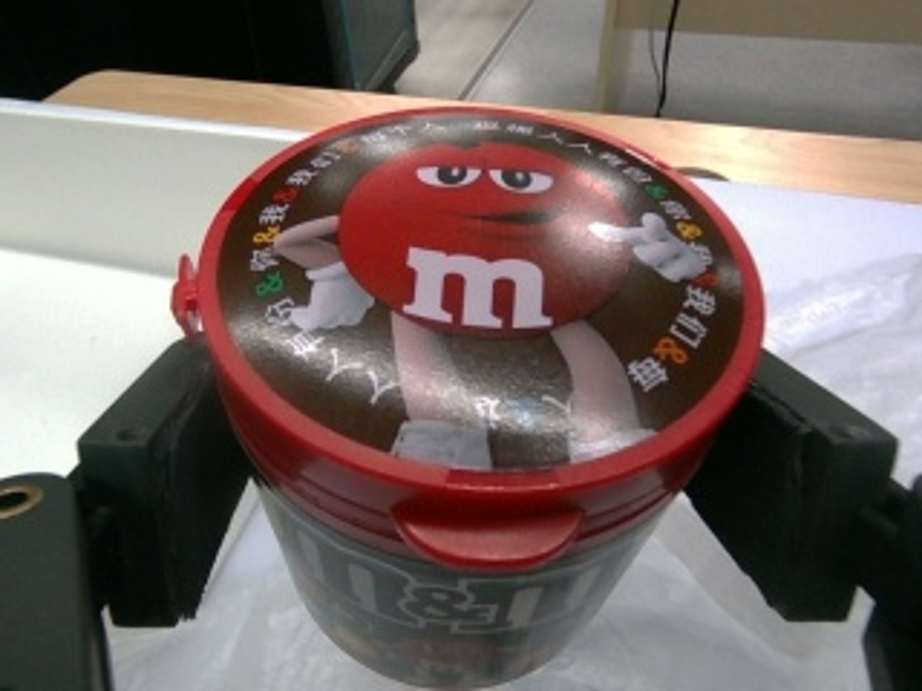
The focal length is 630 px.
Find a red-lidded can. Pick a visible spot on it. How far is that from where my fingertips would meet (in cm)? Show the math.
Where the fingertips would meet: at (471, 381), depth ≈ 11.2 cm
Red-lidded can: at (471, 295), depth ≈ 6.9 cm
Ahead = object depth − fingertip depth = 6.9 − 11.2 = -4.3 cm
Right of the fingertips ≈ -0.3 cm
Down from the fingertips ≈ -1.2 cm
Distance = √(ahead² + right² + down²) = √((-4.3)² + (-0.3)² + (-1.2)²) = 4.5 cm
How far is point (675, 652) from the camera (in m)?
0.180
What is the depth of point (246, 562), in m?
0.216
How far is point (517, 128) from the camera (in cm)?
9.2
